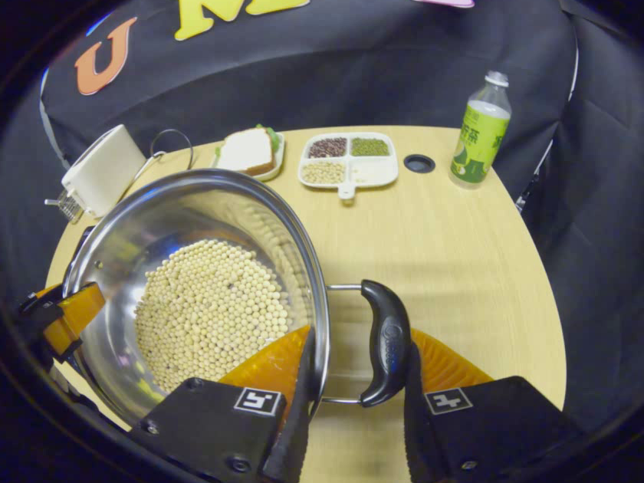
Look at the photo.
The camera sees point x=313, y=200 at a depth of 369 mm.
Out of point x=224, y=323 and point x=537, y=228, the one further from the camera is point x=537, y=228.
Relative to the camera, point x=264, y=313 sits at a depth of 186 mm.
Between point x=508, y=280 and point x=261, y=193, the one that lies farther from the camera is point x=508, y=280.
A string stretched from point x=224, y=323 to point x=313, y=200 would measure 245 mm.
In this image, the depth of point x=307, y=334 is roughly 123 mm.
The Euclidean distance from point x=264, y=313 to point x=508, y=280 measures 281 mm.
